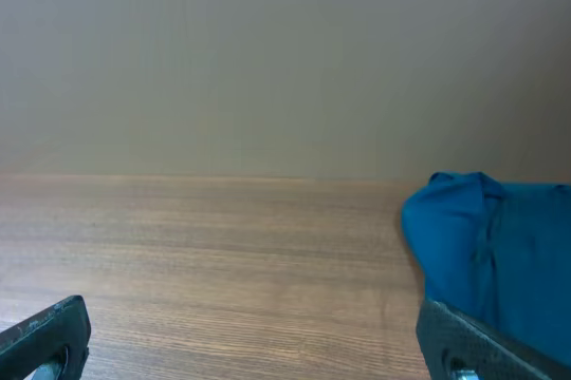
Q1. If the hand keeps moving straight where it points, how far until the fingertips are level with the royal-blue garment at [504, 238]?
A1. Around 26.3cm.

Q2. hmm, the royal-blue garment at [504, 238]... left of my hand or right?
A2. Right.

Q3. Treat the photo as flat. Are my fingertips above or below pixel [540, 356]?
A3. Above.

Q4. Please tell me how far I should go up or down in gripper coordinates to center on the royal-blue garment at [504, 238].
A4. 14.3cm down.

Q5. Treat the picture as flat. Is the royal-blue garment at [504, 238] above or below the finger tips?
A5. Above.

